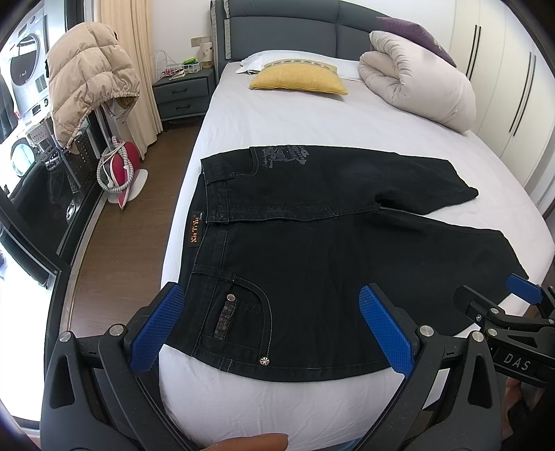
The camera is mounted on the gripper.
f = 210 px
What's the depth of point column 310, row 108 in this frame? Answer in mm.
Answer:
Point column 310, row 108 lies at roughly 684 millimeters from the camera.
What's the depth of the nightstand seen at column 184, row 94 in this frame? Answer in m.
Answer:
The nightstand seen at column 184, row 94 sits 1.376 meters from the camera.
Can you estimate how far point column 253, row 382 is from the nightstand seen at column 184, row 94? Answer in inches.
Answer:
The 3D distance between the nightstand seen at column 184, row 94 and point column 253, row 382 comes to 72.3 inches.
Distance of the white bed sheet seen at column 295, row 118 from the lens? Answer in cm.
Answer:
The white bed sheet seen at column 295, row 118 appears at a camera distance of 61.8 centimeters.
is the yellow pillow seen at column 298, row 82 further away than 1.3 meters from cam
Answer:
No
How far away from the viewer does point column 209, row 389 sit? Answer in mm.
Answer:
The distance from the camera to point column 209, row 389 is 203 millimeters.
